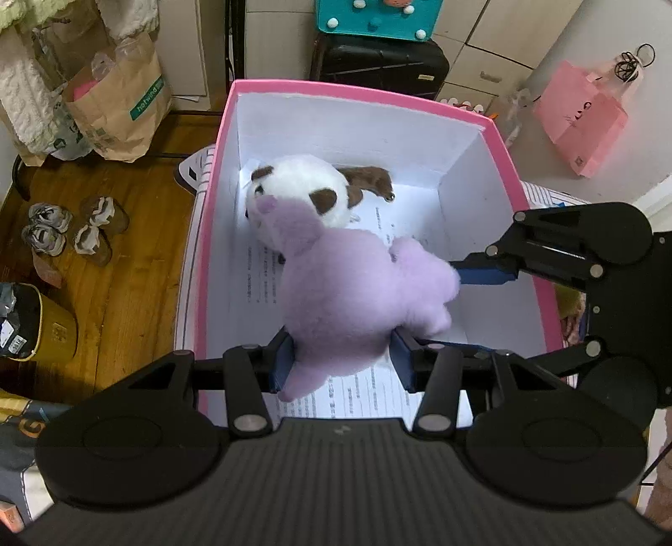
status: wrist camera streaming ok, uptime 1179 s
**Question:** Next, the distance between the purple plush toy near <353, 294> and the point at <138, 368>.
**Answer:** Approximately 89.9 cm

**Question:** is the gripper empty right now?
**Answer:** no, it's holding something.

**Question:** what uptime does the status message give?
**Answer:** 1179 s

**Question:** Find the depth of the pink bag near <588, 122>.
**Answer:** Approximately 64.2 cm

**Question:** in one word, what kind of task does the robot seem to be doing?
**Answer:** sorting

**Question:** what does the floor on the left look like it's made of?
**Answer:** it looks like it's made of wood.

